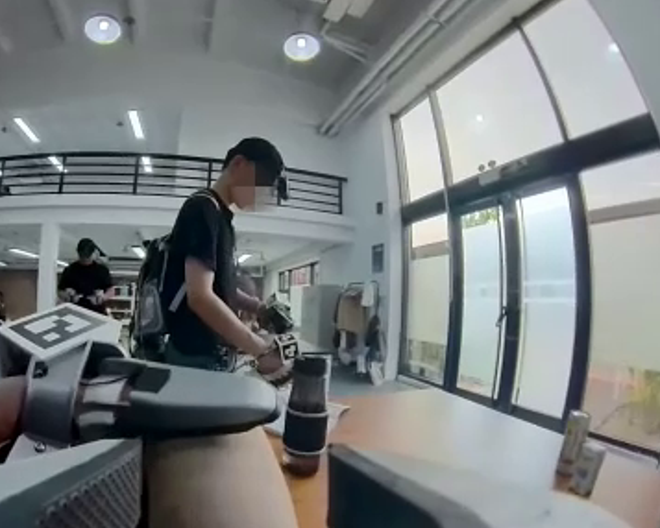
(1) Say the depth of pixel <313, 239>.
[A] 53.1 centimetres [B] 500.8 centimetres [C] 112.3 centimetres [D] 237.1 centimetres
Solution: B
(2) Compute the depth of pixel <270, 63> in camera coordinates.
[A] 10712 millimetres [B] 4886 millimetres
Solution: B
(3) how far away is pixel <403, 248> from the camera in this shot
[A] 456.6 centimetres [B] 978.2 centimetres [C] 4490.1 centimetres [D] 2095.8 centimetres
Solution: A
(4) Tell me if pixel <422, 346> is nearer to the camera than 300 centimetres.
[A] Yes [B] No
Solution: B
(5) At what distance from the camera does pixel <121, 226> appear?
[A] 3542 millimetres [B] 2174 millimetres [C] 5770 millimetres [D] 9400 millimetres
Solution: A
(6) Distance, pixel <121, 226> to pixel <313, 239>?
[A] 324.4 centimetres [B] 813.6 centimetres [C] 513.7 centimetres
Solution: A
